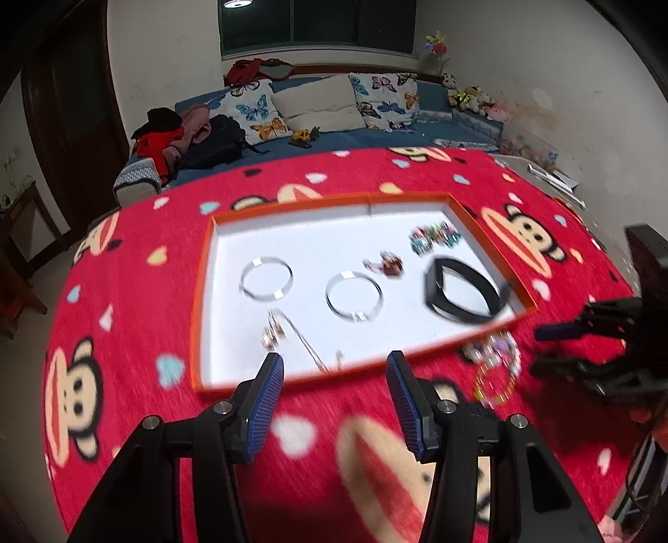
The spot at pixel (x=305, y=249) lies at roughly 10.3 inches from the camera.
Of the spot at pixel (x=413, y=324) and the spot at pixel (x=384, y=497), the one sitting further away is the spot at pixel (x=413, y=324).
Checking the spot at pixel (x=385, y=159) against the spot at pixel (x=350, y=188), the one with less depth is the spot at pixel (x=350, y=188).
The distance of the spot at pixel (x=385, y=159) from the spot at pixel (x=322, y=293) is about 12.6 inches.
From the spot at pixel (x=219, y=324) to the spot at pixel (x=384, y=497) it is 7.4 inches.
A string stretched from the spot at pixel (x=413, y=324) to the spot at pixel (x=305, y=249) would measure 5.1 inches.
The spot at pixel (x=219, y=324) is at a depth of 8.0 inches.
